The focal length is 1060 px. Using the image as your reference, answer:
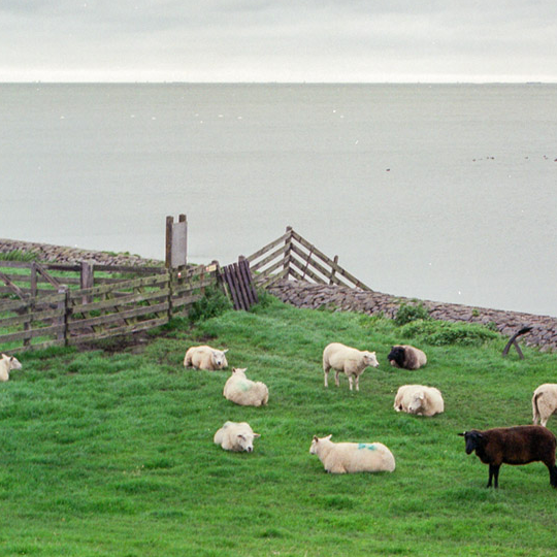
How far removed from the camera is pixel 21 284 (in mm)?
30232

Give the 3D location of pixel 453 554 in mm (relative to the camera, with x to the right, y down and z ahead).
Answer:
(2407, 3794, 14510)

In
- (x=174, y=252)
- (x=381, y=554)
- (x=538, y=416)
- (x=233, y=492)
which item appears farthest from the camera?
(x=174, y=252)

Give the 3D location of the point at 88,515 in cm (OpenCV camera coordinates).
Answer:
(-290, 363, 1649)

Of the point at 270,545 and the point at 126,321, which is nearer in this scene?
the point at 270,545

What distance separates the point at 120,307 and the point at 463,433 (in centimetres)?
1176

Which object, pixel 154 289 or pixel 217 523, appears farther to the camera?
pixel 154 289

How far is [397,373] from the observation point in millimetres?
26195

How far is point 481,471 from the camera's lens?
1863 centimetres

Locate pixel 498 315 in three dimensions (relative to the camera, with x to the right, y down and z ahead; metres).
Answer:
(7.91, 1.32, 37.66)

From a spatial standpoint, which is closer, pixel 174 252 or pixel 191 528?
pixel 191 528

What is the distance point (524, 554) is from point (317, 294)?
24.8m

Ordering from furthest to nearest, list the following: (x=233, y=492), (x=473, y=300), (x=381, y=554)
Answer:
(x=473, y=300)
(x=233, y=492)
(x=381, y=554)

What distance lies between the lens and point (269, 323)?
1219 inches

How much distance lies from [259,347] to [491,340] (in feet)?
23.3

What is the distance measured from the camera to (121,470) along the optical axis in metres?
18.5

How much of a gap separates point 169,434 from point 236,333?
920 centimetres

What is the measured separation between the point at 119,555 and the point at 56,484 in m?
4.23

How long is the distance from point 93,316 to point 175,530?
506 inches

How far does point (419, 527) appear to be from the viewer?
15.9 metres

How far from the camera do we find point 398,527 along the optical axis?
15.9 m

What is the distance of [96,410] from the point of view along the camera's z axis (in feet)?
71.3

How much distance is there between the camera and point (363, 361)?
78.8 ft
